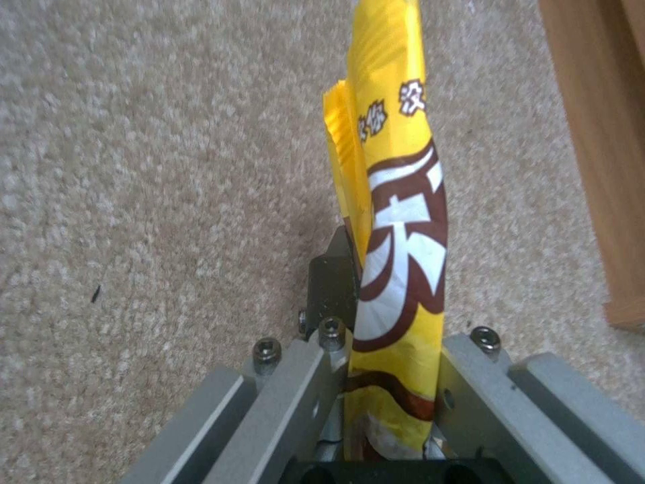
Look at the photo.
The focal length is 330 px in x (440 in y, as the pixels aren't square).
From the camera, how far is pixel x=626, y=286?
Approx. 23.7 centimeters.

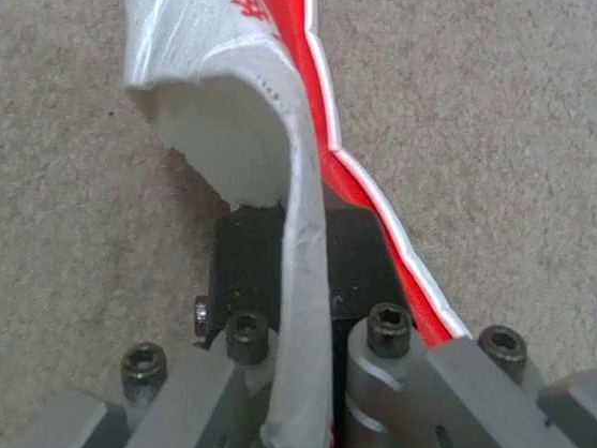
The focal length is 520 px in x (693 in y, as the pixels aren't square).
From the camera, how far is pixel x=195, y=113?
Approx. 12.2 centimeters.

